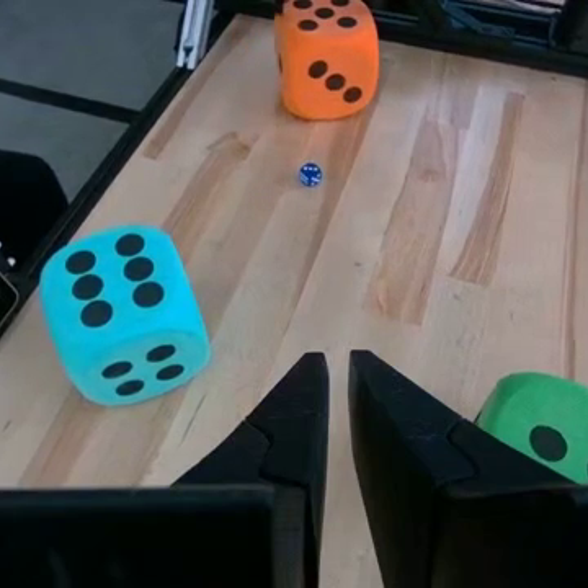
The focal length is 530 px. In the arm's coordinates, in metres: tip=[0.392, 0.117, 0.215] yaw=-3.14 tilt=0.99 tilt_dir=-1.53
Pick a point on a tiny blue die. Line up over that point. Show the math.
Tiny blue die: pixel (309, 173)
Where the gripper would land: (338, 562)
Error right in the picture ~ -0.014 m
Error up in the picture ~ 0.286 m
Picture right, in the arm's axes = (cos(yaw), sin(yaw)) = (cos(-3.14), sin(-3.14)) = (-1.000, -0.002)
Picture up, in the arm's axes = (-sin(yaw), cos(yaw)) = (0.002, -1.000)
Move = error right * picture right + error up * picture up = -0.014 * (-1.000, -0.002) + 0.286 * (0.002, -1.000) = (0.015, -0.286) m
Target = tip + move = (0.392, 0.117) + (0.015, -0.286) = (0.407, -0.169) m
Distance to move = sqrt(0.015**2 + (-0.286)**2) = 0.286 m
Lined up before the move (within 0.02 m)? 0.286 >= 0.02, so no
